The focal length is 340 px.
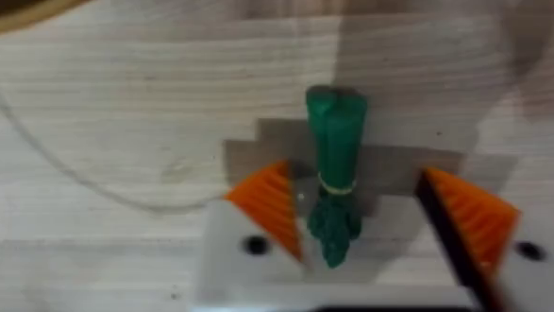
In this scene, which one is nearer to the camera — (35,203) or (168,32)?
(168,32)

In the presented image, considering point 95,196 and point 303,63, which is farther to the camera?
point 95,196

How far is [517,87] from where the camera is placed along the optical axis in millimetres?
170

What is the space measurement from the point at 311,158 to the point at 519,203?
13.0 cm

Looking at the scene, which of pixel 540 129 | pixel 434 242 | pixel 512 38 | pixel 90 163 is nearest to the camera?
pixel 512 38

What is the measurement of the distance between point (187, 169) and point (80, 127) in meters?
0.06

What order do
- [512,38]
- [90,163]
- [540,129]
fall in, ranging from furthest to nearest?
[90,163] → [540,129] → [512,38]

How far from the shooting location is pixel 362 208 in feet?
0.70

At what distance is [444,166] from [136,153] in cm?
17.7

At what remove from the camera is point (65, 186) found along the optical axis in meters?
0.21

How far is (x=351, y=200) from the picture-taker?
0.20 m

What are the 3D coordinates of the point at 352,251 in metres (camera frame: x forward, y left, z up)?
(0.234, -0.052, -0.065)

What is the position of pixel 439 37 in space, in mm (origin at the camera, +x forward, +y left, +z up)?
(159, -74, 54)

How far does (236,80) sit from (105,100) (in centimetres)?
7.2

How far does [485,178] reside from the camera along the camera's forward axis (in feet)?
0.65

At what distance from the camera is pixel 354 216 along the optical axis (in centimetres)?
19.9

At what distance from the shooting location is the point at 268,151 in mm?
194

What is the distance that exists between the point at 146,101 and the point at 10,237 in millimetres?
159

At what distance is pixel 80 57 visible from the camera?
0.559 ft

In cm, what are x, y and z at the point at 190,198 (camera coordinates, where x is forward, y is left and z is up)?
(21.5, 5.4, -2.6)

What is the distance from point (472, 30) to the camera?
0.515ft

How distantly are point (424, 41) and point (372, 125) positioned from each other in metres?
0.05

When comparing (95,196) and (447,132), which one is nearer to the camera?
(447,132)
